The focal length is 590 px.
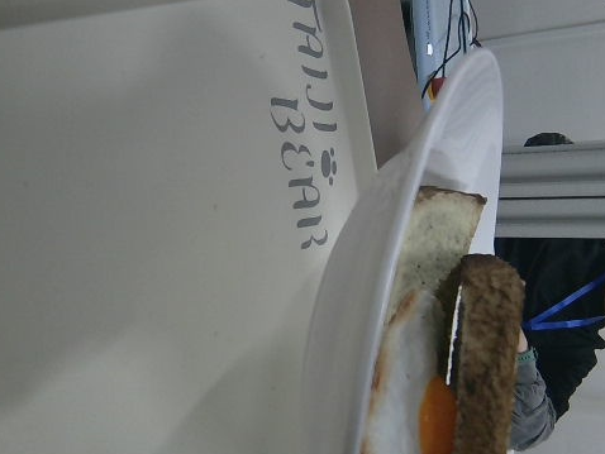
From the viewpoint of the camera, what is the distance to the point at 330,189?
329mm

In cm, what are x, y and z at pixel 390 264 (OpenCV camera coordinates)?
(2.1, 0.9, 14.3)

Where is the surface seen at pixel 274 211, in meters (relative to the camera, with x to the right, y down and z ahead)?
(-0.013, -0.007, 0.277)

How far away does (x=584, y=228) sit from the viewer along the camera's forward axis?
419 mm

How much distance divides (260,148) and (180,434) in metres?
0.12

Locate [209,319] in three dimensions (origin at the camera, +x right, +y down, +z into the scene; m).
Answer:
(-0.037, 0.037, 0.235)

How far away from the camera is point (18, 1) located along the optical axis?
159mm

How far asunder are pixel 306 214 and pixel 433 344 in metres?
0.14

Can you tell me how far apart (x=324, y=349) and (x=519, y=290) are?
0.188 feet

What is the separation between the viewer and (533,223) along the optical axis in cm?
43.6

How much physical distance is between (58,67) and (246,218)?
0.11m

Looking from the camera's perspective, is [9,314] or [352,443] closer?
[352,443]

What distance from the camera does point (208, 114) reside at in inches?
9.22

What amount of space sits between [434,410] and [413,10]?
2.065 feet

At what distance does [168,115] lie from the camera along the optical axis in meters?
0.21

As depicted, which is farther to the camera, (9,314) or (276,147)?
(276,147)

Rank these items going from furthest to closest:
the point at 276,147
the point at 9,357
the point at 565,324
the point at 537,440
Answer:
the point at 565,324 → the point at 537,440 → the point at 276,147 → the point at 9,357

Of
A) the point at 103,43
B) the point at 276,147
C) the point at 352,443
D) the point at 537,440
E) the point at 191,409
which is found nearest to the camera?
the point at 352,443

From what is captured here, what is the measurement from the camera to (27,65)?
0.16 metres

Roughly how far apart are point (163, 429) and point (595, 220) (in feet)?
1.09

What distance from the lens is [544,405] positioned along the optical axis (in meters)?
1.23

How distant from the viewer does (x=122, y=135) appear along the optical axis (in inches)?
7.65
